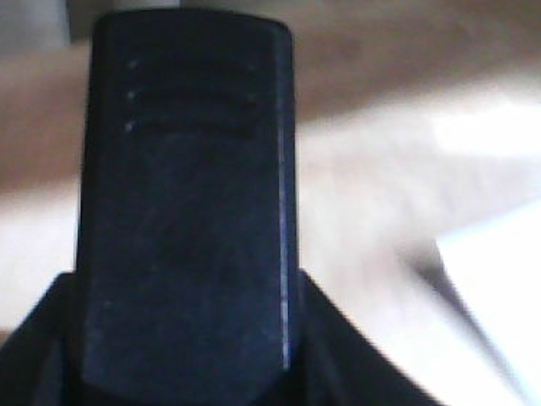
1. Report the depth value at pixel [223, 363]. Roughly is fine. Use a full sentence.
The camera sees pixel [223, 363] at a depth of 10 centimetres.
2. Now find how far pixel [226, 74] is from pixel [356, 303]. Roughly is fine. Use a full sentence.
Between pixel [356, 303] and pixel [226, 74], the distance is 18 centimetres.
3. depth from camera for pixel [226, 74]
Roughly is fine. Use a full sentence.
In camera coordinates, pixel [226, 74] has a depth of 10 centimetres.
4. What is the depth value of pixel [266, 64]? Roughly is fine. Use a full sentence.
From the lens, pixel [266, 64] is about 11 centimetres away.
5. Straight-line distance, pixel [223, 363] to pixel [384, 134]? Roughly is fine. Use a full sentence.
The estimated distance from pixel [384, 134] to pixel [223, 363] is 25 centimetres.
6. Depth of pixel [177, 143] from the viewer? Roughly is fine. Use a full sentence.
Pixel [177, 143] lies at roughly 10 centimetres from the camera.
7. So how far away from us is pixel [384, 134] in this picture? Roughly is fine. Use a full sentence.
From the viewpoint of this photo, pixel [384, 134] is 34 centimetres away.
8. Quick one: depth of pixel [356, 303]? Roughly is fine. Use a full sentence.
From where the picture was taken, pixel [356, 303] is about 27 centimetres away.
